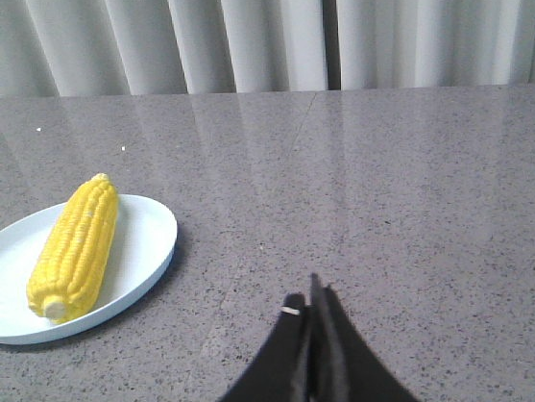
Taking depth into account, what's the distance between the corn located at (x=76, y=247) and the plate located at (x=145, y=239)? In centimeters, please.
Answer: It's about 7.4 centimeters.
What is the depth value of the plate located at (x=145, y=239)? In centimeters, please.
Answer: It's about 44.0 centimeters away.
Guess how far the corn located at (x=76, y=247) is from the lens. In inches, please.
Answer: That's 14.7 inches.
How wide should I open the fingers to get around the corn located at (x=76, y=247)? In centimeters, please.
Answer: It's about 4.9 centimeters across.
